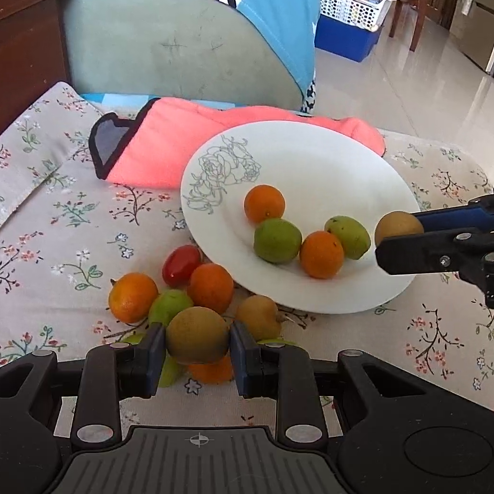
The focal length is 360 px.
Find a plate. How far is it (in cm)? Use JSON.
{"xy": [325, 175], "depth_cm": 30.5}
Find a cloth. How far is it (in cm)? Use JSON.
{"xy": [36, 236], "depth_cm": 26.1}
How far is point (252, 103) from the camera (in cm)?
42.6
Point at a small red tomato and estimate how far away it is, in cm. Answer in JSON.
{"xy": [182, 261], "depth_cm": 22.9}
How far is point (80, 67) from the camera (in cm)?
42.3
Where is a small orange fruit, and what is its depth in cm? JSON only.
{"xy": [320, 255], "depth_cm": 22.3}
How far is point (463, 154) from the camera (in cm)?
37.8
